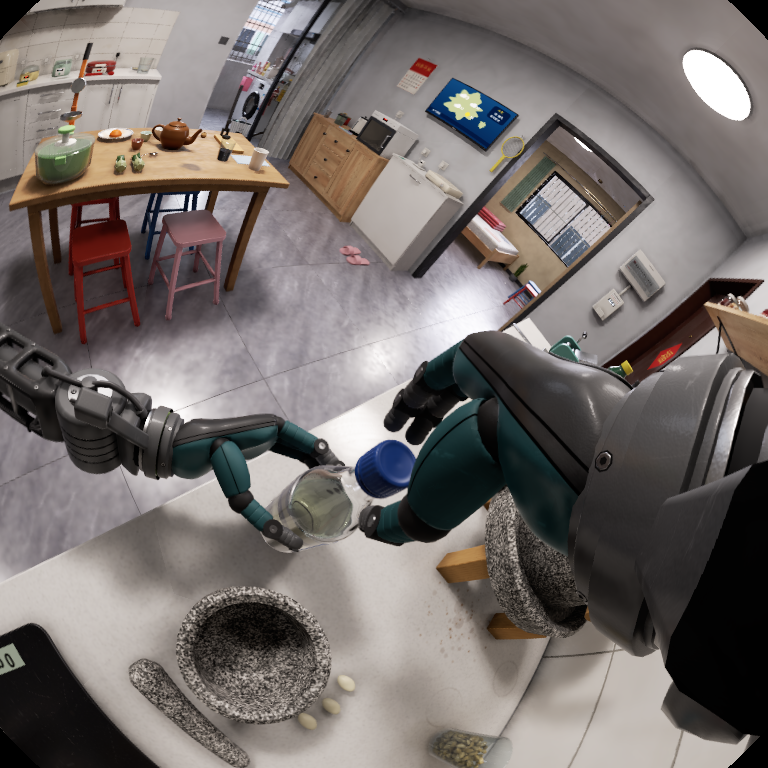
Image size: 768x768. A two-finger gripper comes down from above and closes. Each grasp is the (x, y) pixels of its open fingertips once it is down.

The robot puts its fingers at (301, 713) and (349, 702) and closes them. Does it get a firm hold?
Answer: No

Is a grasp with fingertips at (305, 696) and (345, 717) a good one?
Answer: Yes

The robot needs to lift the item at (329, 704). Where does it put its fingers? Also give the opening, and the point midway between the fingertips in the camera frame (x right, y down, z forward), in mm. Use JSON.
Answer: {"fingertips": [[319, 714], [338, 693]], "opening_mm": 38, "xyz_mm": [-62, 365, 215]}

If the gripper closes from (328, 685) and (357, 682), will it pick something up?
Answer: Yes

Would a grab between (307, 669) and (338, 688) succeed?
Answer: No

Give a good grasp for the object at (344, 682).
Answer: [[334, 693], [352, 669]]

